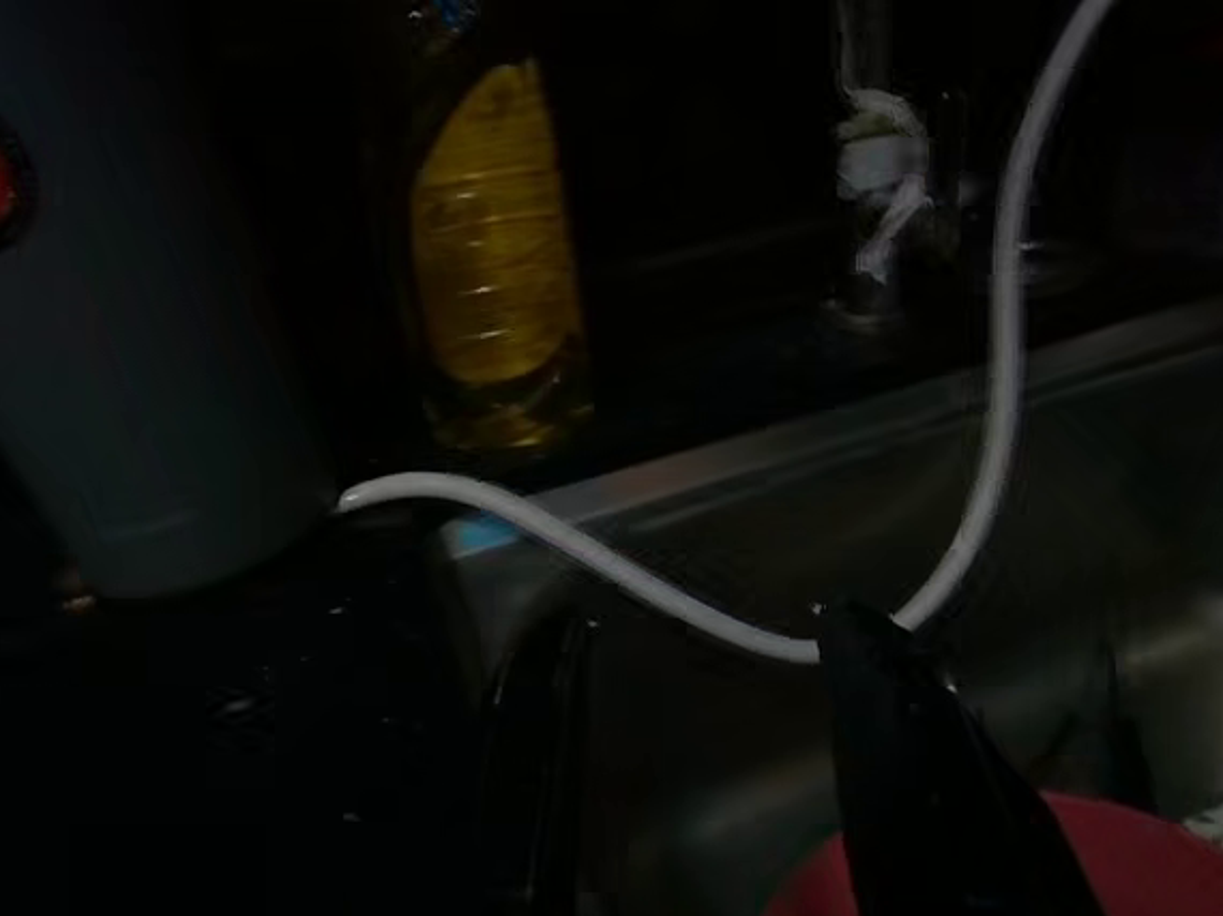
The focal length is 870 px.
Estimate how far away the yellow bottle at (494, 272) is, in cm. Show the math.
Physical size ~ 15.7 cm
Edges: (475, 83), (513, 446)
Size in the image = sqrt((513 - 475)**2 + (446 - 83)**2) = 365 px
Depth = focal length * physical size / size in the image = 870 * 15.7 / 365 = 37.4 cm
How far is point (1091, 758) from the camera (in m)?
0.484
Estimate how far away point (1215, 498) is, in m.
0.511
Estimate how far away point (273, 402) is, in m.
0.333
